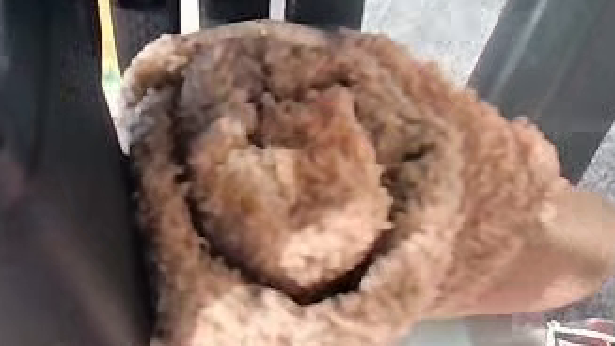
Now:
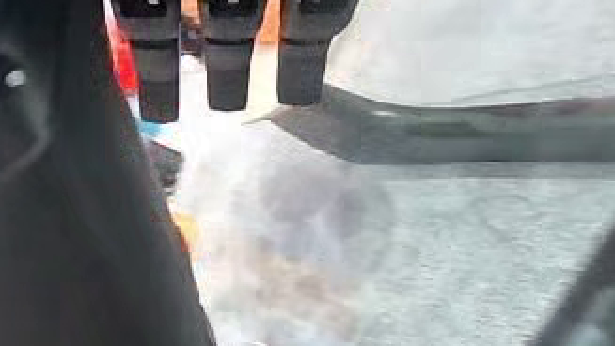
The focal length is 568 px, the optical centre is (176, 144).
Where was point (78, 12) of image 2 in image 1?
on the gripper
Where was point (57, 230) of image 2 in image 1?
on the gripper
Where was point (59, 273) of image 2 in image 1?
on the gripper
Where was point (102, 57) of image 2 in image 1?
on the gripper
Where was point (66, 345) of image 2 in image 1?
on the gripper
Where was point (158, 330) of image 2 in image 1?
on the gripper
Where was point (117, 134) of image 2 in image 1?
on the gripper
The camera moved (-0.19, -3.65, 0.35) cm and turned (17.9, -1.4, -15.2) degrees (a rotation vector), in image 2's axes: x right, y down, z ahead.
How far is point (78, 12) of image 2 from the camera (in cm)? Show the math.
In image 1: it moves with the camera, so can't triangulate
Depth by eye ≈ 6.9 cm
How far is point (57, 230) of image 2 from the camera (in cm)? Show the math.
In image 1: it moves with the camera, so can't triangulate
Depth by eye ≈ 6.7 cm
